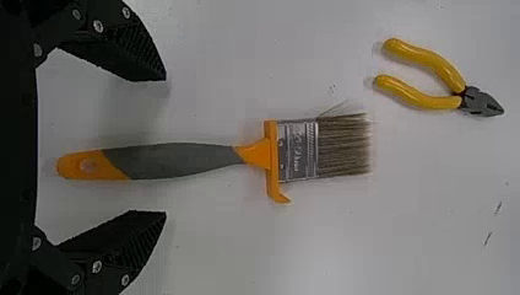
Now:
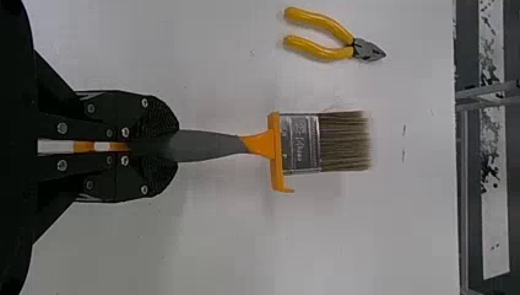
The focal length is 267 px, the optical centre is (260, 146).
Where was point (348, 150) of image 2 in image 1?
moved
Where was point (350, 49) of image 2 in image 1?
[457, 99]
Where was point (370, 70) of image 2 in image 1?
[476, 128]
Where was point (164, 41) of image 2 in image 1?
[233, 65]
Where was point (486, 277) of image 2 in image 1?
out of view
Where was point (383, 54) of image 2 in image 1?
[501, 111]
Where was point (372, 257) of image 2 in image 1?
out of view
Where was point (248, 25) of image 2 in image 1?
[335, 55]
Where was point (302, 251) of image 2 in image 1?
out of view
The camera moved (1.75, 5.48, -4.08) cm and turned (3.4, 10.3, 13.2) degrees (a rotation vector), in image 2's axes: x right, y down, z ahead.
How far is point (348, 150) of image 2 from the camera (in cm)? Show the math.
Match in image 1: it moved, so can't triangulate
Estimated depth ≈ 22.2 cm
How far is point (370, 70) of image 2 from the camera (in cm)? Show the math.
Match in image 1: (476, 128)
Lens distortion: small
Without the rotation = (476, 128) rotated by (-3.4, -10.3, -13.2) degrees = (399, 107)
Disparity in y = 107 - 70 = 37 px
Pixels from centre = 107 - 146 = -39 px
Depth = (focal length × move down - pixels from centre × move ahead) / disparity = (267 × 5.48 - (-39) × (-4.08)) / 37 = (1463.16 - 159.12) / 37 = 1304.04 / 37 = 35.2 cm
